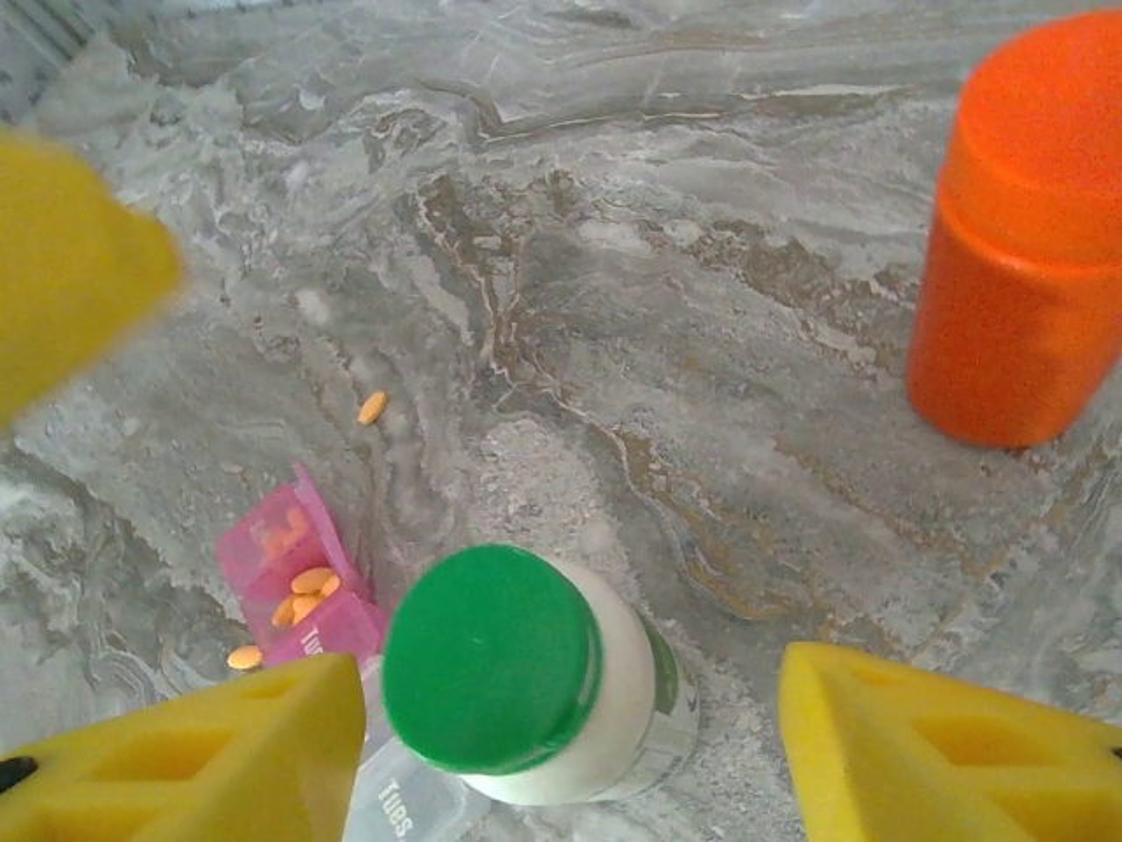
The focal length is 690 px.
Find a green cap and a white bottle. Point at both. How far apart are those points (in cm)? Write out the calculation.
Green cap: pixel (493, 662), depth: about 11.8 cm
White bottle: pixel (528, 683), depth: about 11.6 cm
Gap across the image: about 0.7 cm
Depth gap = 11.8 - 11.6 = 0.2 cm
Straight-line distance = sqrt(gap across the image^2 + depth gap^2) = sqrt(0.7^2 + 0.2^2) = 0.7 cm
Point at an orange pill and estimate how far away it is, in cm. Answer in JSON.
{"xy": [309, 583], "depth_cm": 25.8}
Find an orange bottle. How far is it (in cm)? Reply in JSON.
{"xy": [1019, 314], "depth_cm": 15.3}
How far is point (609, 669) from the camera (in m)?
0.131
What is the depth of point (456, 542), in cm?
25.8
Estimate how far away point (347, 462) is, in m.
0.293
